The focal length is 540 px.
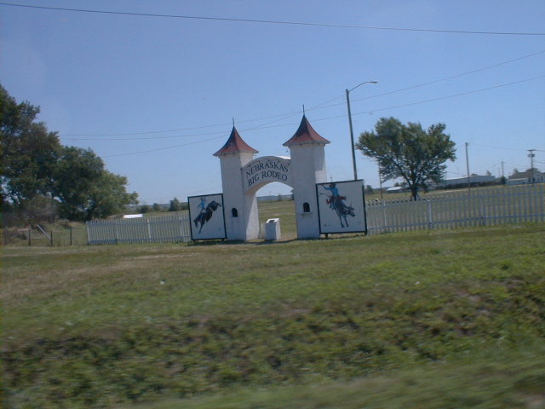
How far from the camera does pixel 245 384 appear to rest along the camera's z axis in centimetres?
730

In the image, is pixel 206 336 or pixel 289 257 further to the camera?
pixel 289 257

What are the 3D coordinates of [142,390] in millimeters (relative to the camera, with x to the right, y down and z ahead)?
(-1753, 2511, 7242)

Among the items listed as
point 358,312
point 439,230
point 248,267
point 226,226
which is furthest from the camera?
point 226,226

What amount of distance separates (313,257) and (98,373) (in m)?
9.00

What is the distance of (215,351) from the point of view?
26.4 ft

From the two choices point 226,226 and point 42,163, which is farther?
point 42,163

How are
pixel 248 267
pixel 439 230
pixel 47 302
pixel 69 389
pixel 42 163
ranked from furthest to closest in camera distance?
pixel 42 163, pixel 439 230, pixel 248 267, pixel 47 302, pixel 69 389

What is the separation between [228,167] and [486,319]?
750 inches

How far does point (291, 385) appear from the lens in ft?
23.2

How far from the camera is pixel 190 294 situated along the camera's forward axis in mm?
10625

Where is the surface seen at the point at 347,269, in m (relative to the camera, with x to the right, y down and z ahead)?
(1.72, 1.49, 12.27)

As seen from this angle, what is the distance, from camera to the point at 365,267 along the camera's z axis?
12.4 meters

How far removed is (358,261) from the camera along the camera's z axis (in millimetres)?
13812

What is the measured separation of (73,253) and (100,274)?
1067cm

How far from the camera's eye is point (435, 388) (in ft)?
17.6

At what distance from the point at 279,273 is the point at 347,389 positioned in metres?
6.76

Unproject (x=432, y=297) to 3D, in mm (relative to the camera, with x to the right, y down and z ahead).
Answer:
(2750, 1606, 9242)

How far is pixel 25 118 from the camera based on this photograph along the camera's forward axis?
137ft

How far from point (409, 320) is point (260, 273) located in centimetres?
467

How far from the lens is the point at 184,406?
19.1 feet

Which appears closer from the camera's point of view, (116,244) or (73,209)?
(116,244)

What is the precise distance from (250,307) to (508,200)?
16.9m
